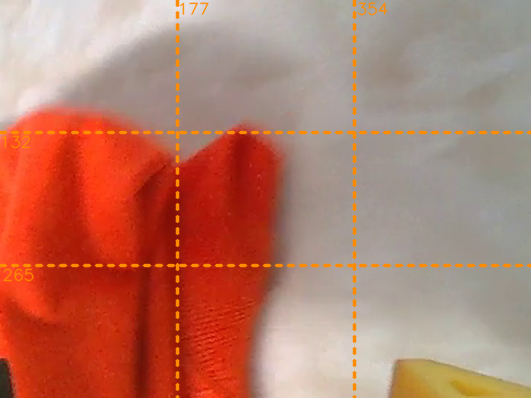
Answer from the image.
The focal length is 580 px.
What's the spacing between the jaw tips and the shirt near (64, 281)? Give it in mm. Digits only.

52

